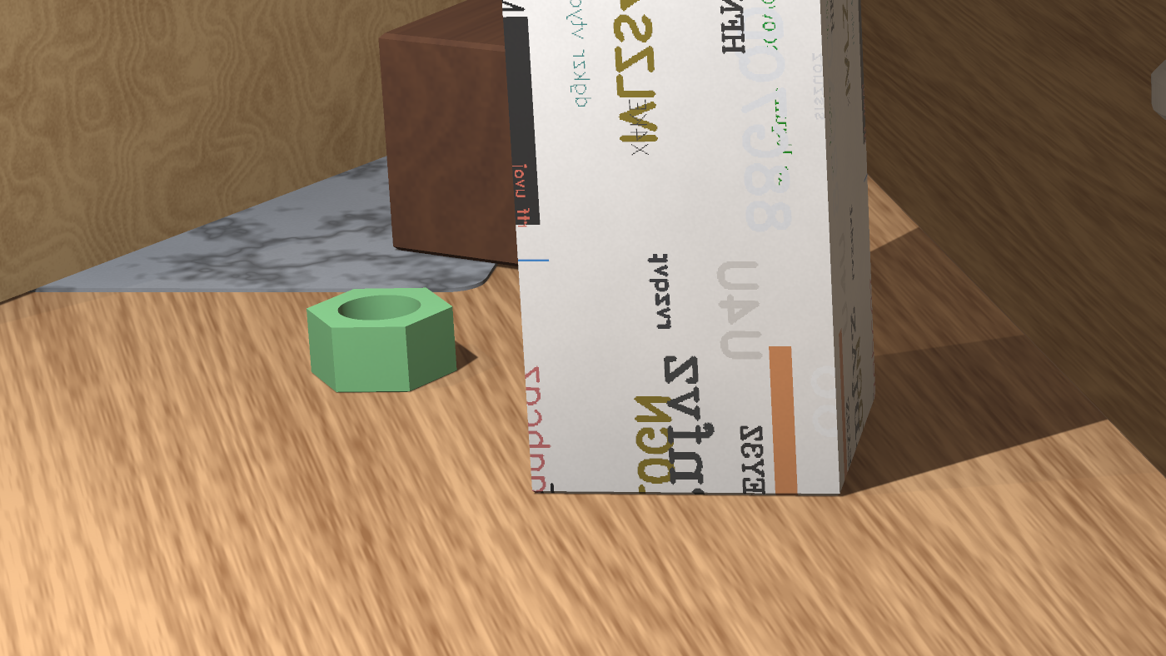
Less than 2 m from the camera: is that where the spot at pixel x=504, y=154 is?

yep

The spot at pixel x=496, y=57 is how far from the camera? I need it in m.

approximately 1.20 m

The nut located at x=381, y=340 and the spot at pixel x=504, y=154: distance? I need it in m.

approximately 0.10 m

